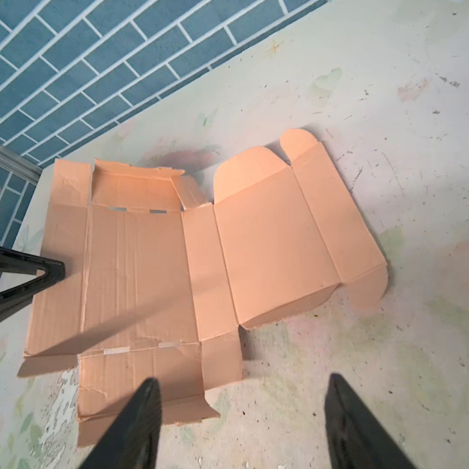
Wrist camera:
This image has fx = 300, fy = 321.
| the paper box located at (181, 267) lateral offset from jaws | 5.8cm to the left. |
| remaining end effector advance to the paper box | 21.2cm. |
